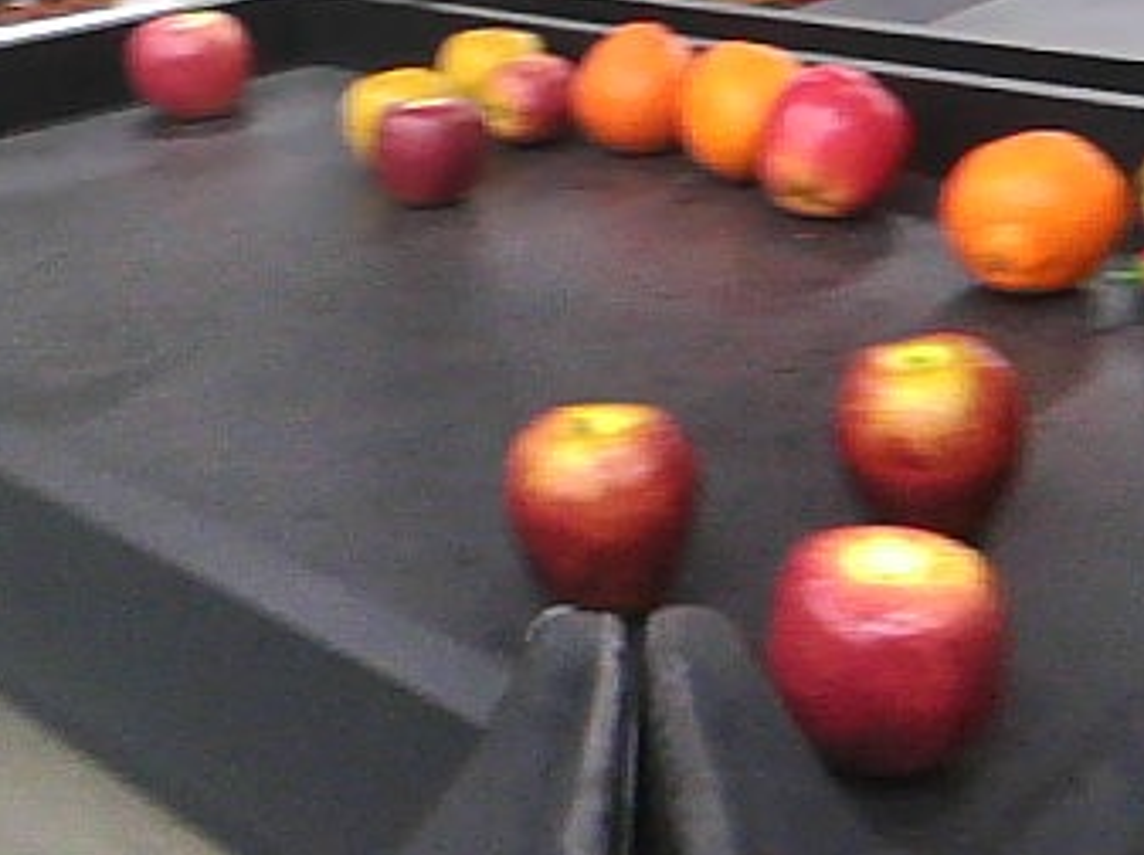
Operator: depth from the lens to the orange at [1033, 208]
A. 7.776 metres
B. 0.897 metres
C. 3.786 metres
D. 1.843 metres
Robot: B. 0.897 metres
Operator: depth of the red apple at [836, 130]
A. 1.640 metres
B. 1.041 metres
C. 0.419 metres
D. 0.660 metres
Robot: B. 1.041 metres
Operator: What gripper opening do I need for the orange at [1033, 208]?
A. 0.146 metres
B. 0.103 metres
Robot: B. 0.103 metres
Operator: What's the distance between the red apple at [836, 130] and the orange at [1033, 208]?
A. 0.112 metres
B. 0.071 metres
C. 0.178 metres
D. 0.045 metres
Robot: C. 0.178 metres
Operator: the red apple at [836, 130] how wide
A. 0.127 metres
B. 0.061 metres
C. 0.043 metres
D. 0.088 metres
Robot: D. 0.088 metres
